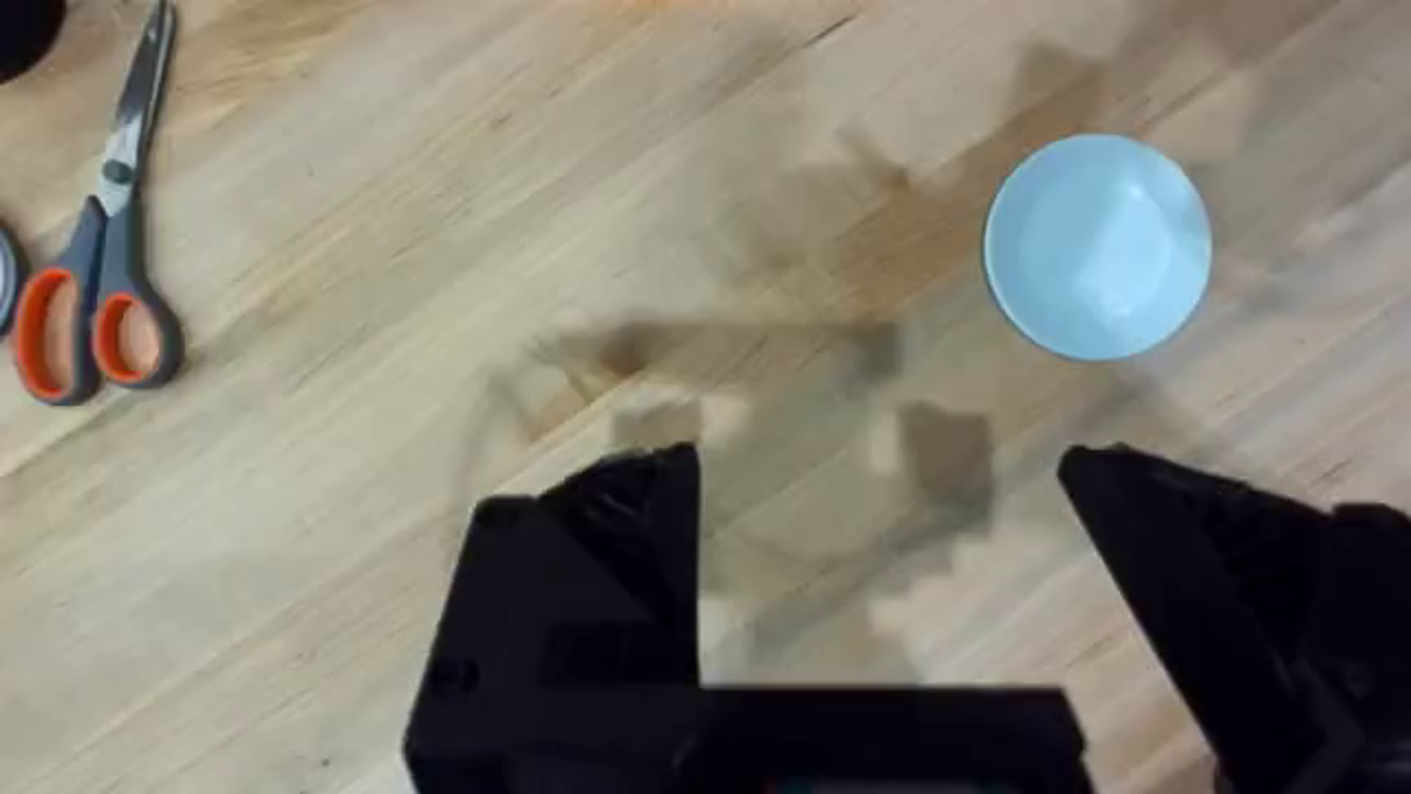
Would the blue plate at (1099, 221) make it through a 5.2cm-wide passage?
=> no
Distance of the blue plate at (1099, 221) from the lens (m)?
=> Roughly 0.409m.
